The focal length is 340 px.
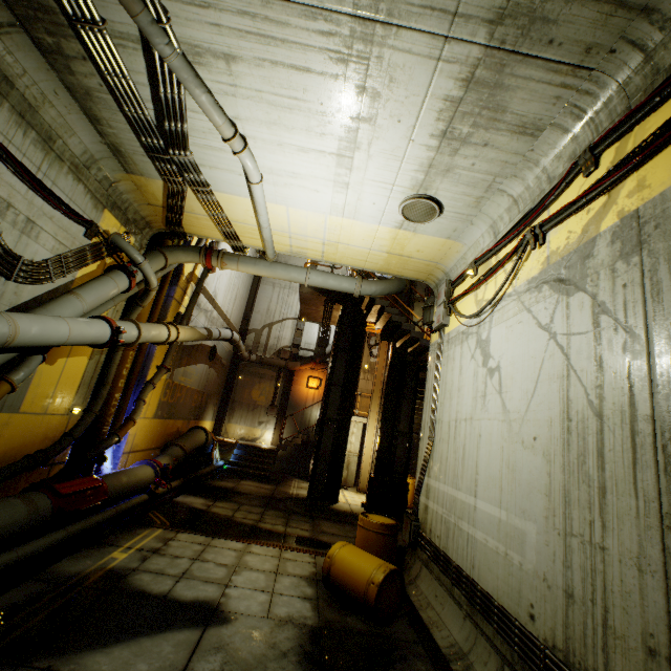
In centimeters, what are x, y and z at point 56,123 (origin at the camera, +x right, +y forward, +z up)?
(-482, 579, 367)

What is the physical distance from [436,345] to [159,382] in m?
9.26

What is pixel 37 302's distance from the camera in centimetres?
614

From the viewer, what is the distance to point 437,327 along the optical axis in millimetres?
8312

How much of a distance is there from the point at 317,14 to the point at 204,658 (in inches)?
292

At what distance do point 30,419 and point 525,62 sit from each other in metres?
9.81

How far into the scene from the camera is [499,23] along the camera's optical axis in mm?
3617

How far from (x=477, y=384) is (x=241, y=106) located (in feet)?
19.7

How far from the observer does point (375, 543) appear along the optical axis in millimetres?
6230

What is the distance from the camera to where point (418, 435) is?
19.1 m

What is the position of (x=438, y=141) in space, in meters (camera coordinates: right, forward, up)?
(1.58, 5.12, 2.97)

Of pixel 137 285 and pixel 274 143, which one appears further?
pixel 137 285

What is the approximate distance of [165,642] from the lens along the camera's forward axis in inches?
154

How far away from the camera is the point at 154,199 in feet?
26.3

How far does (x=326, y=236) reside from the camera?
324 inches

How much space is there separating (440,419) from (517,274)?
11.6 feet

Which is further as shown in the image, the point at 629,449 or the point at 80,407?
the point at 80,407

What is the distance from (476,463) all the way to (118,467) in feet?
32.9

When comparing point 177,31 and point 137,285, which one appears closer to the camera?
point 177,31

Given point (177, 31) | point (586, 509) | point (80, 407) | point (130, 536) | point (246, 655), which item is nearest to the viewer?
point (586, 509)

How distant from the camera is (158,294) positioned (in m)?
10.7

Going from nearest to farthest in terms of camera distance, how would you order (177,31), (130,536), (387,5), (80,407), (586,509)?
(586,509) → (387,5) → (177,31) → (130,536) → (80,407)

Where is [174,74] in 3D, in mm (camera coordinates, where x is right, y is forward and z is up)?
(-2256, 4703, 3652)
